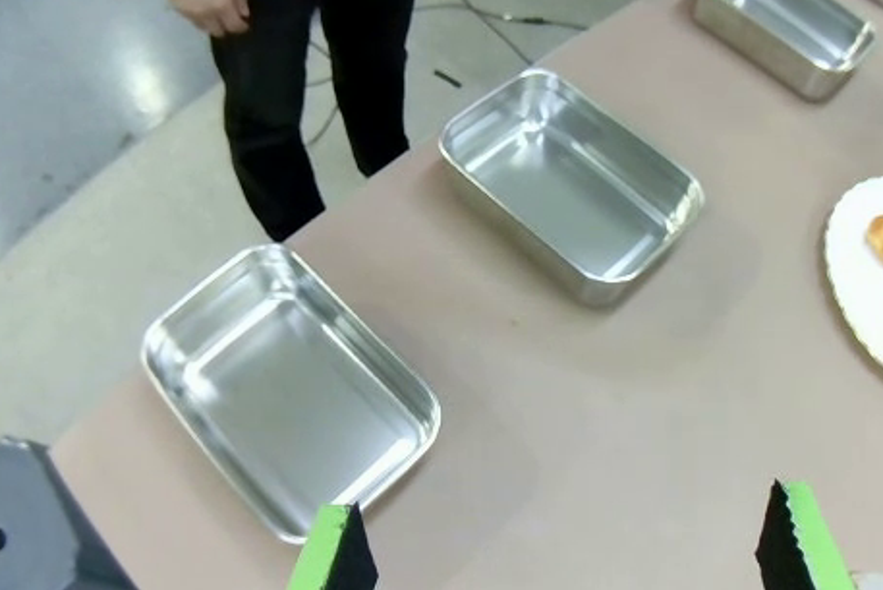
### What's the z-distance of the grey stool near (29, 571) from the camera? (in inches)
30.6 inches

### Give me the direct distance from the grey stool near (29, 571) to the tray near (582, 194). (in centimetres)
88.9 centimetres

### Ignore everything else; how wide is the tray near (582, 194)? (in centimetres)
18.3 centimetres

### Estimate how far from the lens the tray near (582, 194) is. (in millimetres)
549 millimetres

